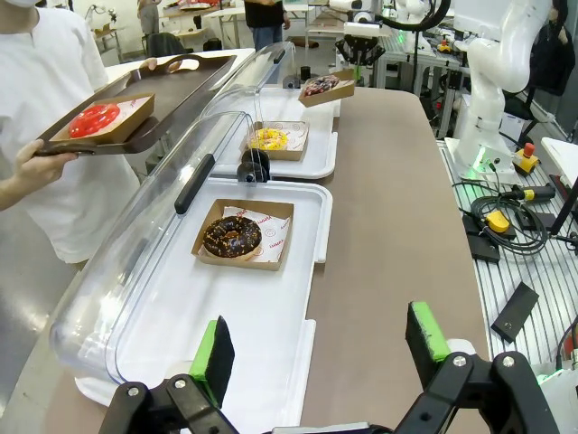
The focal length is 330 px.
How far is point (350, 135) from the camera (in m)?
0.79
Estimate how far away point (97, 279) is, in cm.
28.9
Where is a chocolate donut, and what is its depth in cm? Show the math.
Position in the image: (231, 237)
Edges: (204, 234), (260, 240)
Apparent span = √((260 - 204)² + (240 - 234)²) = 56 px
Physical span ≈ 9.1 cm
Depth = focal length · physical span / apparent span = 330 · 9.1 / 56 = 53.6 cm
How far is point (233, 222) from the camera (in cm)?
53.2
